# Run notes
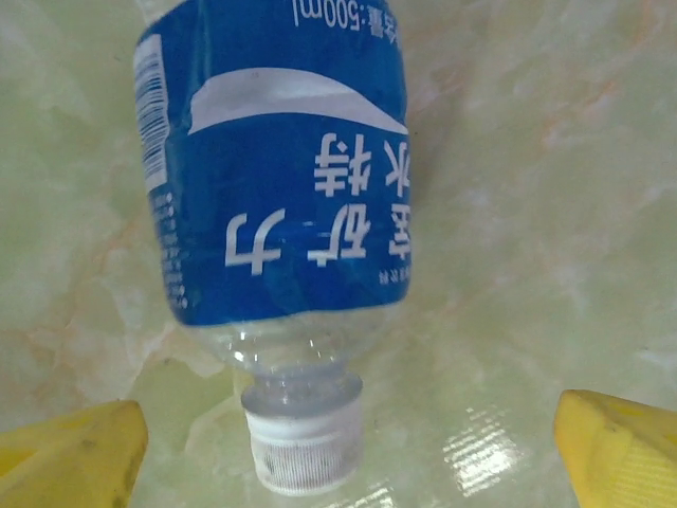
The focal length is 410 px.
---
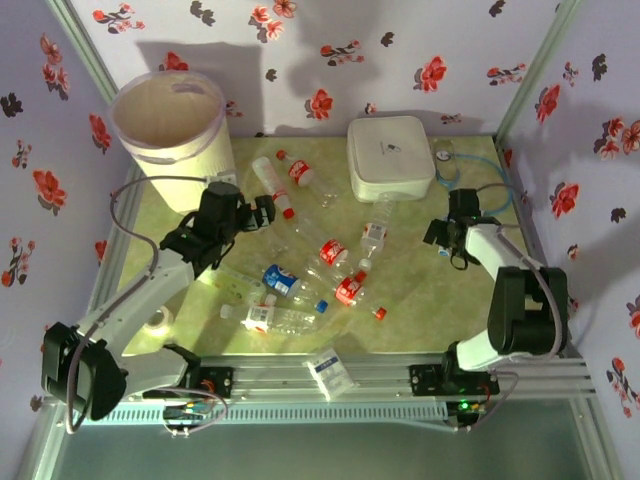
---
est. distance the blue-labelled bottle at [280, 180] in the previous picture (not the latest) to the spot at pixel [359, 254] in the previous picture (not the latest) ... 2 cm
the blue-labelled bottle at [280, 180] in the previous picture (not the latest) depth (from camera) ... 8 cm
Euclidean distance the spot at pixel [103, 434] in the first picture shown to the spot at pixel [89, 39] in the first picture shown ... 13 cm
